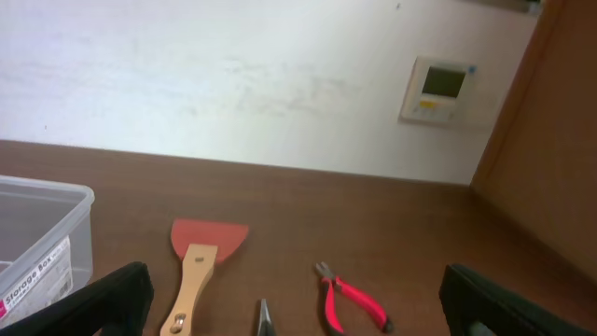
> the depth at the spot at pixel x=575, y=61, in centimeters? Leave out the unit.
53.4
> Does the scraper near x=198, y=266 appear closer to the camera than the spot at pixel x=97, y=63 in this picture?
Yes
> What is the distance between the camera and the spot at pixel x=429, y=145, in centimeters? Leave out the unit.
68.1
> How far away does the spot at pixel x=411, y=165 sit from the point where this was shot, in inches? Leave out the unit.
27.5
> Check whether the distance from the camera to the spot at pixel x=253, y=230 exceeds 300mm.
Yes
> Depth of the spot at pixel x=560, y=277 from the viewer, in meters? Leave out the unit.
0.454
